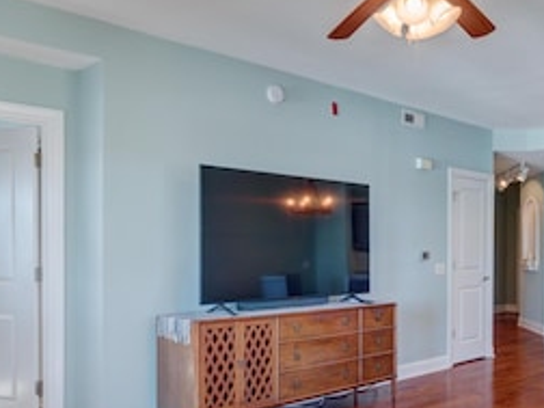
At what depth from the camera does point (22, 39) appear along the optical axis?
3824mm

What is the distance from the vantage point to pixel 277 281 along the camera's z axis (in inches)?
175

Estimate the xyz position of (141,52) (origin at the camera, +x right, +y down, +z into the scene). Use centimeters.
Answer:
(-77, -93, 421)

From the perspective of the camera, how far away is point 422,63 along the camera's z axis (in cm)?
453

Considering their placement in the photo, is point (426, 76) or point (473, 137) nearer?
point (426, 76)

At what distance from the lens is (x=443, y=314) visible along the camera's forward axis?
5.96 metres

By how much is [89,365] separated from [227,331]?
3.08ft

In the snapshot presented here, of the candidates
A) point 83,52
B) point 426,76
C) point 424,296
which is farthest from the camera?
point 424,296

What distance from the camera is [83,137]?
424 centimetres

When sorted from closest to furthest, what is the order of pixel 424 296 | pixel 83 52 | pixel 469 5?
pixel 469 5, pixel 83 52, pixel 424 296

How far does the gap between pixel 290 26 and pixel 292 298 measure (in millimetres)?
1883

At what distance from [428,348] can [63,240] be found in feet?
11.4

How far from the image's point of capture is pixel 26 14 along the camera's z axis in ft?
12.6

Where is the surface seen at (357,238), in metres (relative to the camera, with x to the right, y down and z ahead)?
(0.72, 0.29, 4.92)

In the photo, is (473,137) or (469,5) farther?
(473,137)

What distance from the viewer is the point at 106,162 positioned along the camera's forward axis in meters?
4.02

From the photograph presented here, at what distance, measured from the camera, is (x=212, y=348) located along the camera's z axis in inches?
146

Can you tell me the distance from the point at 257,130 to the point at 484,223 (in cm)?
318

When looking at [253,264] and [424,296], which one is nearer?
[253,264]

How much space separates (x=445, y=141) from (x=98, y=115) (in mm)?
3500

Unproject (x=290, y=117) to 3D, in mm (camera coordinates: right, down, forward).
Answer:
(184, -655, 4888)

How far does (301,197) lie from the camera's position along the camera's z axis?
15.1ft

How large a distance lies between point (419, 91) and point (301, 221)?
1.70m
